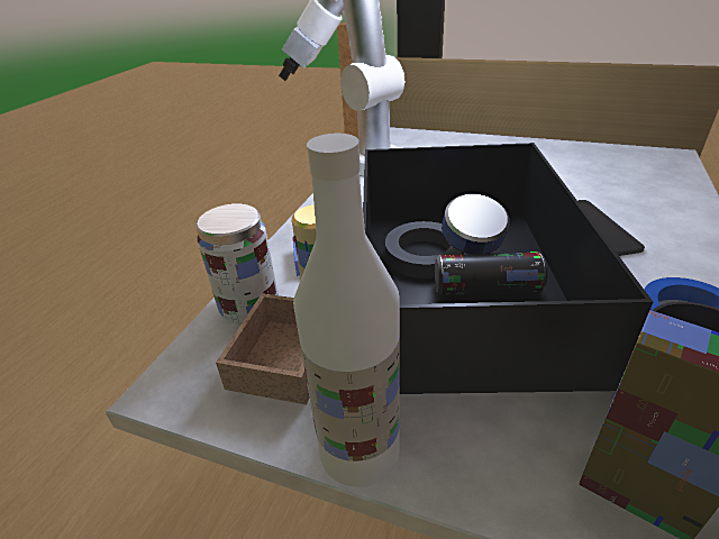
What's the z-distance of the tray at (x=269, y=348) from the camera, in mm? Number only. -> 556
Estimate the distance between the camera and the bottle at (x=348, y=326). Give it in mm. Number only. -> 305
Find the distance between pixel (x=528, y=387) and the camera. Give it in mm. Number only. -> 485
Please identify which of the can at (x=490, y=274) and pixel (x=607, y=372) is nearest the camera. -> pixel (x=607, y=372)
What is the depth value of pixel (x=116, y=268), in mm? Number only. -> 2135
